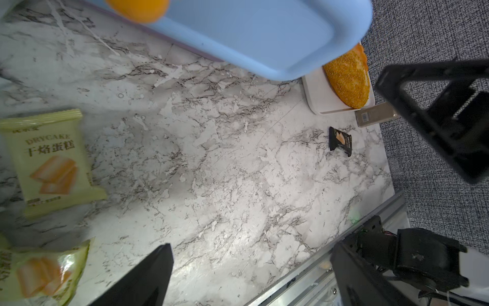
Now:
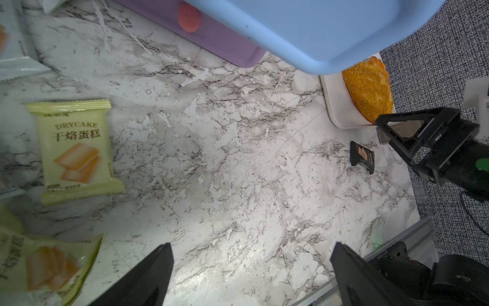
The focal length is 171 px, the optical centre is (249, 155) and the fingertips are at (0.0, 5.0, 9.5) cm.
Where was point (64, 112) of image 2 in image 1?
[33, 126]
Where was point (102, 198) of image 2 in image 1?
[85, 205]
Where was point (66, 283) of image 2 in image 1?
[60, 288]
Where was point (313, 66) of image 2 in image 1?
[272, 74]
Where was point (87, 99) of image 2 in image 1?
[56, 109]
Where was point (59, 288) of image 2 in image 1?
[53, 293]
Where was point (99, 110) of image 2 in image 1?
[70, 120]
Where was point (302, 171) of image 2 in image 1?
[282, 161]
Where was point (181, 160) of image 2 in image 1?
[161, 161]
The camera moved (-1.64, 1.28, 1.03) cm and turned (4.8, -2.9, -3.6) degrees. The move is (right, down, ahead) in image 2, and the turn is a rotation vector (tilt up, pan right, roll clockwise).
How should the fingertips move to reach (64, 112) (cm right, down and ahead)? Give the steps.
In image 1: (33, 126)
Lens distortion: small
With the camera's turn undone = (33, 126) rotated by (-4.8, 2.9, 3.6) degrees = (58, 130)
Shift in y = 130 - 112 = 18 px
Pixels from centre = 130 - 155 = -25 px
Depth = (focal length * move down - pixels from centre * move ahead) / shift = (171 * 1.28 - (-25) * 1.03) / 18 = (218.88 - (-25.75)) / 18 = 244.63 / 18 = 13.6 cm
Right of the camera = (x - centre x) * depth / focal length = (64 - 249) * 13.6 / 171 = -14.7 cm
Down from the camera = (y - centre y) * depth / focal length = (112 - 155) * 13.6 / 171 = -3.4 cm
Offset = (right, down, depth) - fingertips = (-14.7, -3.4, 13.6) - (0.0, 5.0, 9.5) = (-14.7, -8.4, 4.1) cm
Between the fingers? no
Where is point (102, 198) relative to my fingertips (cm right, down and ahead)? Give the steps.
In image 1: (85, 205)
Lens distortion: small
With the camera's turn undone = (85, 205) rotated by (-4.8, 2.9, 3.6) degrees = (94, 208)
Shift in y = 208 - 198 = 10 px
Pixels from centre = 208 - 155 = 53 px
Depth = (focal length * move down - pixels from centre * move ahead) / shift = (171 * 1.28 - 53 * 1.03) / 10 = (218.88 - 54.59) / 10 = 164.29 / 10 = 16.4 cm
Right of the camera ≈ -14.2 cm
Down from the camera ≈ 3.8 cm
Offset = (right, down, depth) - fingertips = (-14.2, 3.8, 16.4) - (0.0, 5.0, 9.5) = (-14.2, -1.2, 6.9) cm
Between the fingers? no
